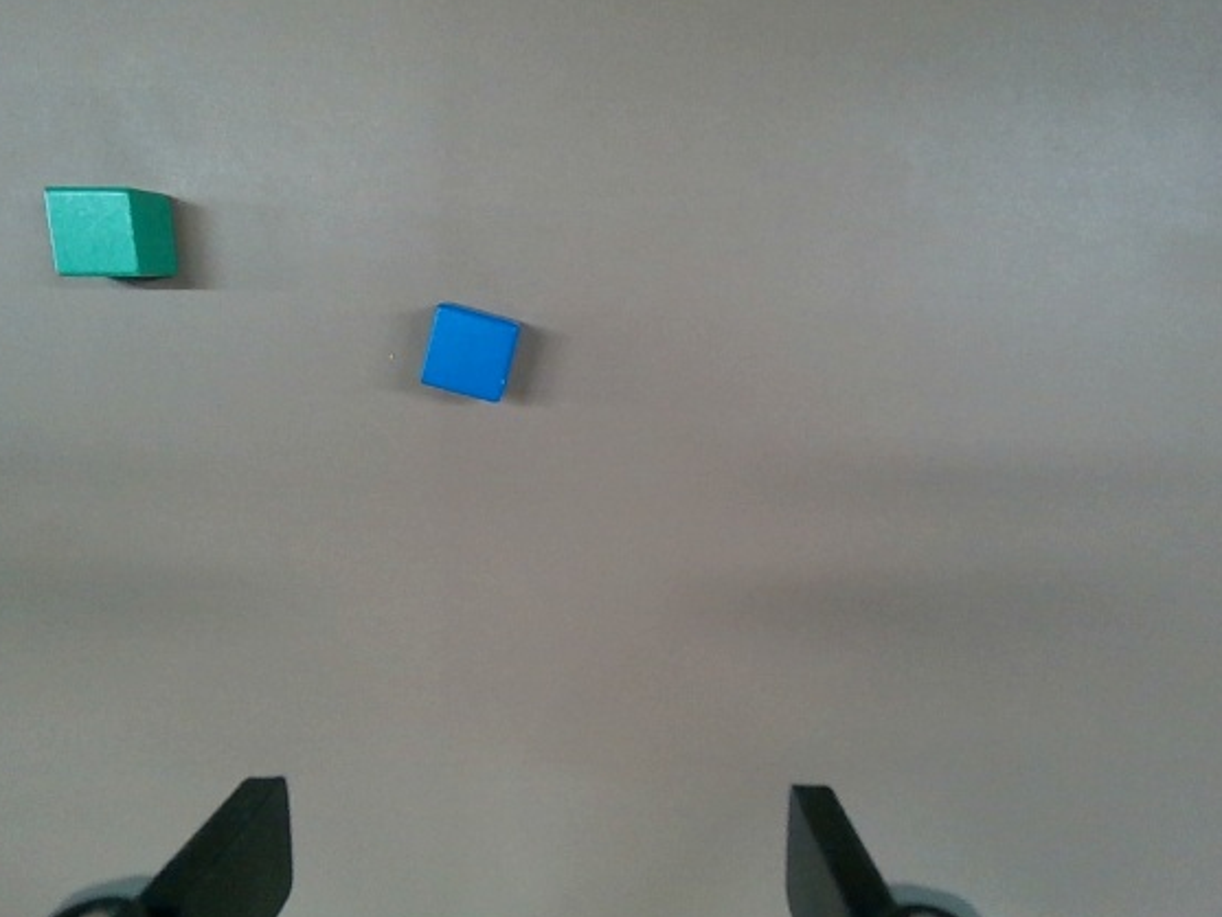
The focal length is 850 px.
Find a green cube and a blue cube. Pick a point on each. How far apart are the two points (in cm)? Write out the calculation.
Green cube: at (110, 233), depth ≈ 48.2 cm
Blue cube: at (472, 354), depth ≈ 50.9 cm
Difference in the image plane ≈ 21.4 cm
Depth difference = 50.9 − 48.2 = 2.7 cm
Distance = √(difference in the image plane² + depth difference²) = √(21.4² + 2.7²) = 21.6 cm
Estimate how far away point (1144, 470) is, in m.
0.584
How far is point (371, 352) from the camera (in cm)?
55.0
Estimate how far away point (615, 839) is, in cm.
63.6
